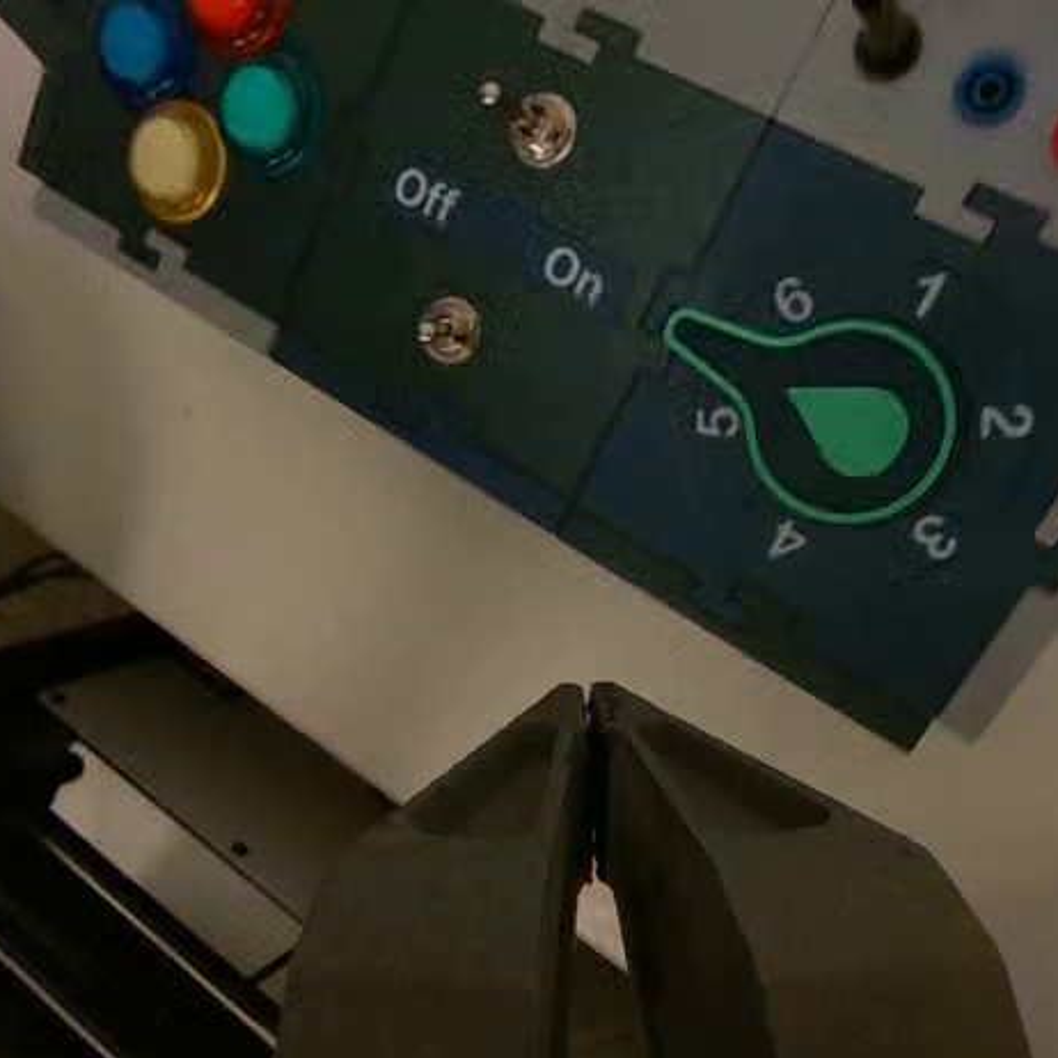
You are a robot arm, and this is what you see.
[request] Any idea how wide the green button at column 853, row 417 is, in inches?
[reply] 0.8in
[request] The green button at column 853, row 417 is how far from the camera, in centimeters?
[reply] 19.8cm
